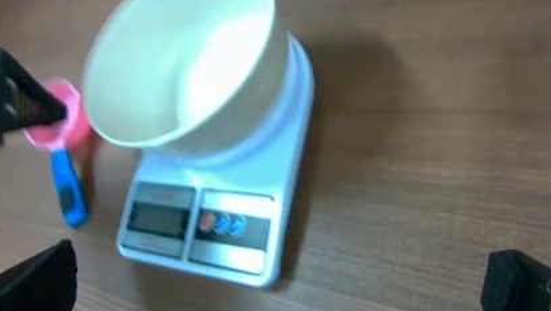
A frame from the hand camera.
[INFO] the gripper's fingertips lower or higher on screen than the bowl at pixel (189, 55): Lower.
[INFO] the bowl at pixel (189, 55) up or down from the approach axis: Down.
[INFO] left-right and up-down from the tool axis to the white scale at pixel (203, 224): 6.5 cm left, 14.5 cm down.
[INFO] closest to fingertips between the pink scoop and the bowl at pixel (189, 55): The bowl.
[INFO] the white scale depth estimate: 33.0 cm.
